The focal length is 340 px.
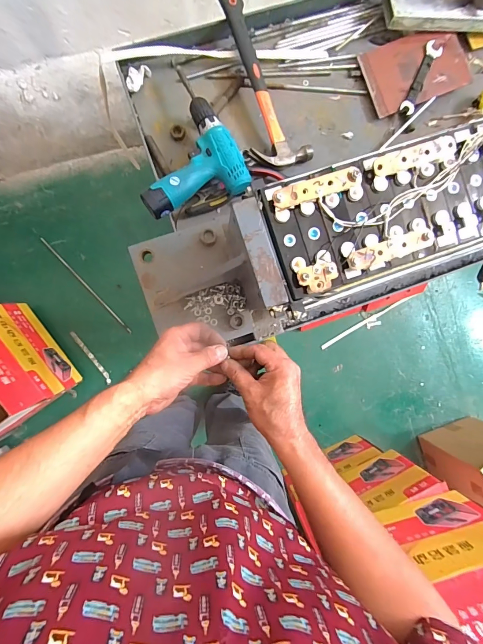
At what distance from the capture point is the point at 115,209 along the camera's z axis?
1.324 metres

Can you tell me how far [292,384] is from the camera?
15.96 inches

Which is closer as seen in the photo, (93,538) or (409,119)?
(93,538)

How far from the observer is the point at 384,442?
1424 millimetres

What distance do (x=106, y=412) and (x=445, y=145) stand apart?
1.612ft

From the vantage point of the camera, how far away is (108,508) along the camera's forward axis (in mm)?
325

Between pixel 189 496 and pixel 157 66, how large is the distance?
756 mm

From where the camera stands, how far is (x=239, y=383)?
42.3cm

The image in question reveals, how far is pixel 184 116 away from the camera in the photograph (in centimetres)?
67.5

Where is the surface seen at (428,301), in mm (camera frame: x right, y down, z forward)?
(802, -88, 1444)

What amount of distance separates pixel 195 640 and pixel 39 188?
1.493 meters

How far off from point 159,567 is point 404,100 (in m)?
0.861

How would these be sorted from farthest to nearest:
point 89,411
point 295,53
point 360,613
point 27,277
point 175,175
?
point 27,277, point 295,53, point 175,175, point 89,411, point 360,613

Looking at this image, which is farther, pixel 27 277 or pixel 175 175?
pixel 27 277

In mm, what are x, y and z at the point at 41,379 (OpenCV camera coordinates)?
(-621, 180, 1044)

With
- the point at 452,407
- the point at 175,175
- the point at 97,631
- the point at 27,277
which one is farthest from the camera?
the point at 452,407

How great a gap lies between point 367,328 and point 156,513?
127.3cm

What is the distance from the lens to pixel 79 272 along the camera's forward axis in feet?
4.319

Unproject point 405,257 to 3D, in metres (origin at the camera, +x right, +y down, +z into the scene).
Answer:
(0.197, -0.077, 0.404)

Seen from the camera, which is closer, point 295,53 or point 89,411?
point 89,411

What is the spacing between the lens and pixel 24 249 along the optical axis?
1280 millimetres

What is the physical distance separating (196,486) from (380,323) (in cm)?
125.3

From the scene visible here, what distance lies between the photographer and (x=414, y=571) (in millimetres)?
333
